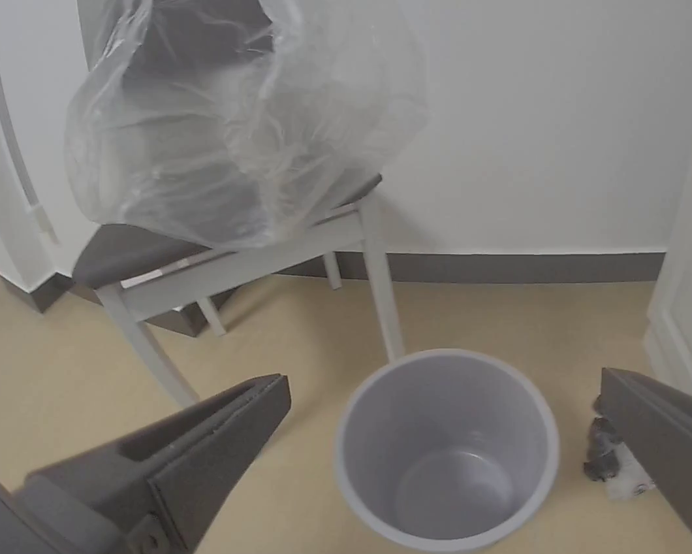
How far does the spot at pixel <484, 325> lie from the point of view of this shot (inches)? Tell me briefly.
The depth of the spot at pixel <484, 325> is 28.4 in.
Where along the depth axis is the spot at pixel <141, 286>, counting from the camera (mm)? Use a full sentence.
The spot at pixel <141, 286> is at a depth of 370 mm.
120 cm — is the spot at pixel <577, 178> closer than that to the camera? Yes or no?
yes
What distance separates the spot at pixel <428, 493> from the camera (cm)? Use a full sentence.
From the viewpoint of this photo, the spot at pixel <428, 493> is 48.6 cm away.
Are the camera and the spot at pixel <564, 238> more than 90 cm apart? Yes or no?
no
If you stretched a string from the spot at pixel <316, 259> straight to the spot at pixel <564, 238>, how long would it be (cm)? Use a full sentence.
The estimated distance from the spot at pixel <564, 238> to the spot at pixel <316, 259> is 66.4 cm.
